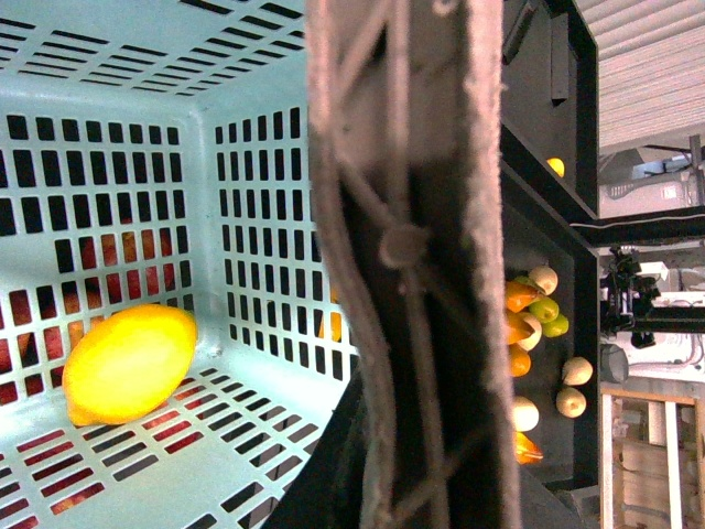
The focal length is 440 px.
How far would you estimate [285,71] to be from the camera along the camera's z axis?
0.819ft

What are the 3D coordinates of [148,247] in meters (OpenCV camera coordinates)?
(-0.147, -0.017, 0.316)

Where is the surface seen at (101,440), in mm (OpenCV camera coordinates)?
(-157, 107, 273)

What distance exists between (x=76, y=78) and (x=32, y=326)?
0.501 feet

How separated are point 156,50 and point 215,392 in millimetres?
227

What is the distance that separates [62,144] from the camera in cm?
26.8

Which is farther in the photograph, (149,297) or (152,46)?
(149,297)

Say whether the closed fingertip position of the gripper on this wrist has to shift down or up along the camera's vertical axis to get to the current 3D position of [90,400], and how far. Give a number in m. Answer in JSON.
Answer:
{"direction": "down", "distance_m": 0.058}

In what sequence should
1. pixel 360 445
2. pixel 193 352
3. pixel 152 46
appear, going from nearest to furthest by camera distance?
pixel 360 445, pixel 152 46, pixel 193 352

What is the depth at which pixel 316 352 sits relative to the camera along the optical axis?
0.307 m

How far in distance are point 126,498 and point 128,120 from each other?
233 millimetres

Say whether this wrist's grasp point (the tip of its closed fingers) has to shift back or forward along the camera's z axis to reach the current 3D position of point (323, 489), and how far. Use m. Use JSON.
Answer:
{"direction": "back", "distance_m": 0.042}

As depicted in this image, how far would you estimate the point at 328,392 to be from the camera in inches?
12.01

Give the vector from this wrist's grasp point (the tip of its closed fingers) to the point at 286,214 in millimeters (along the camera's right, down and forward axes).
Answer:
(-53, -59, 195)

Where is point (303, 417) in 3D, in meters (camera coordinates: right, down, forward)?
(-0.034, 0.102, 0.304)

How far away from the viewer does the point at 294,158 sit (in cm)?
28.2

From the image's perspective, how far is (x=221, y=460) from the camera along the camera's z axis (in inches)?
10.37

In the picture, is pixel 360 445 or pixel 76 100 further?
pixel 76 100

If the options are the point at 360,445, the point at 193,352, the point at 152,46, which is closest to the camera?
the point at 360,445

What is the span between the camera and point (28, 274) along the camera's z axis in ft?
0.875

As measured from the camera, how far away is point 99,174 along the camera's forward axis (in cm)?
28.5

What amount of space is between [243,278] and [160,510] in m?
0.163

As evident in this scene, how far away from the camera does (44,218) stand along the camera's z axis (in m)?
0.267

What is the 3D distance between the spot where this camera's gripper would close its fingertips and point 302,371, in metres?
0.228

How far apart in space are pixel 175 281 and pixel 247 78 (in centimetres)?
15.9

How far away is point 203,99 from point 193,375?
20.4 centimetres

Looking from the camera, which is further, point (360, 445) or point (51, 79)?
point (51, 79)
